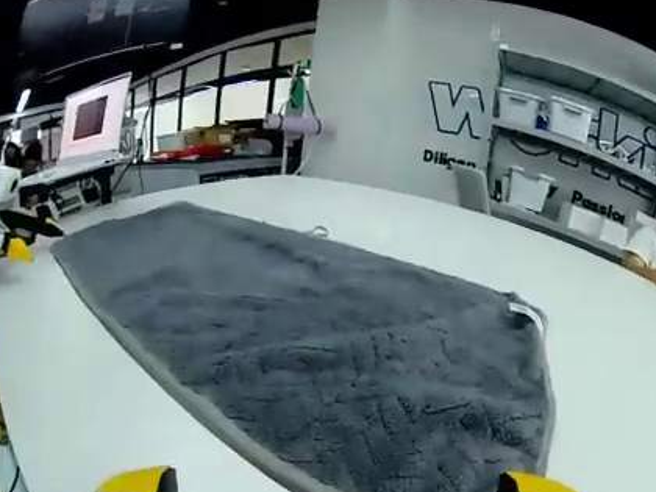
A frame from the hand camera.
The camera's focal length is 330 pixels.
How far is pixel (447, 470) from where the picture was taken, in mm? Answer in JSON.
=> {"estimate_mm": 126}
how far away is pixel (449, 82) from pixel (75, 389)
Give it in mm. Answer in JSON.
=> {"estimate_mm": 2914}
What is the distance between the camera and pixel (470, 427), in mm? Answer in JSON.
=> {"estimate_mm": 153}
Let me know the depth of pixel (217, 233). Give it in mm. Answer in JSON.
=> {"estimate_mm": 465}
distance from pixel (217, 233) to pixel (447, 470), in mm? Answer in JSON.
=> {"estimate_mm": 425}
